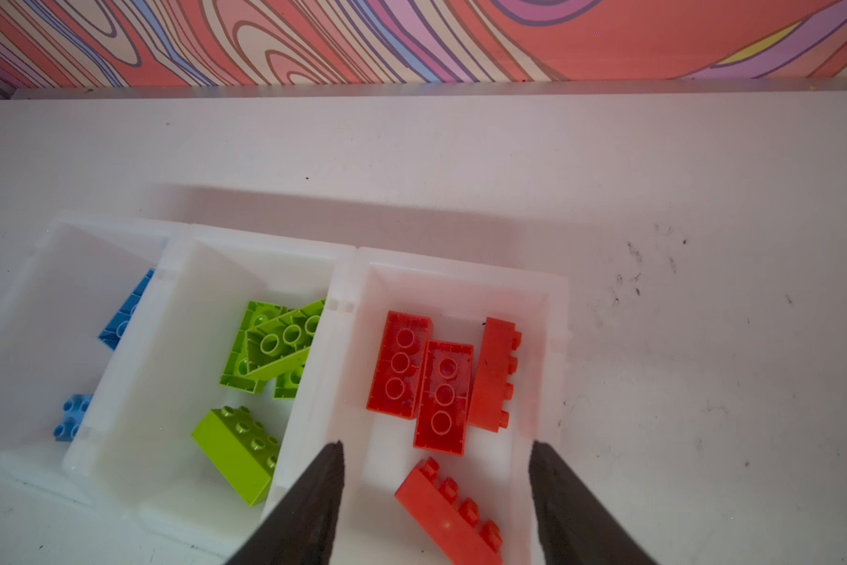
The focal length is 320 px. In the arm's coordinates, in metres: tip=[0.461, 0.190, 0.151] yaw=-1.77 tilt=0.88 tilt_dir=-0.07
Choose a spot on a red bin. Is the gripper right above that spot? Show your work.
Red bin: at (555, 313)
Going straight down, the gripper lands at: (455, 441)
Error right in the picture: about 0.057 m
Error up in the picture: about 0.057 m
Picture right, in the arm's axes = (cos(yaw), sin(yaw)) = (cos(-1.77), sin(-1.77)) = (-0.198, -0.980)
Picture up, in the arm's axes = (-sin(yaw), cos(yaw)) = (0.980, -0.198)
Move = error right * picture right + error up * picture up = 0.057 * (-0.198, -0.980) + 0.057 * (0.980, -0.198) = (0.045, -0.067) m
New position = tip + move = (0.461, 0.190) + (0.045, -0.067) = (0.506, 0.123) m
Length of the move = sqrt(0.045^2 + (-0.067)^2) = 0.081 m
Lined up (within 0.02 m)? 0.081 >= 0.02, so no
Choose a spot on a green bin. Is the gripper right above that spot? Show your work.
Green bin: at (194, 273)
Going straight down, the gripper lands at: (455, 441)
Error right in the picture: about -0.165 m
Error up in the picture: about 0.095 m
Picture right, in the arm's axes = (cos(yaw), sin(yaw)) = (cos(-1.77), sin(-1.77)) = (-0.198, -0.980)
Picture up, in the arm's axes = (-sin(yaw), cos(yaw)) = (0.980, -0.198)
Move = error right * picture right + error up * picture up = -0.165 * (-0.198, -0.980) + 0.095 * (0.980, -0.198) = (0.126, 0.143) m
New position = tip + move = (0.461, 0.190) + (0.126, 0.143) = (0.587, 0.333) m
Length of the move = sqrt(0.126^2 + 0.143^2) = 0.191 m
Lined up (within 0.02 m)? 0.191 >= 0.02, so no
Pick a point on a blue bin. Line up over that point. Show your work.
Blue bin: at (71, 254)
Going straight down, the gripper lands at: (455, 441)
Error right in the picture: about -0.285 m
Error up in the picture: about 0.121 m
Picture right, in the arm's axes = (cos(yaw), sin(yaw)) = (cos(-1.77), sin(-1.77)) = (-0.198, -0.980)
Picture up, in the arm's axes = (-sin(yaw), cos(yaw)) = (0.980, -0.198)
Move = error right * picture right + error up * picture up = -0.285 * (-0.198, -0.980) + 0.121 * (0.980, -0.198) = (0.175, 0.255) m
New position = tip + move = (0.461, 0.190) + (0.175, 0.255) = (0.636, 0.445) m
Length of the move = sqrt(0.175^2 + 0.255^2) = 0.309 m
Already lined up (within 0.02 m)? 0.309 >= 0.02, so no
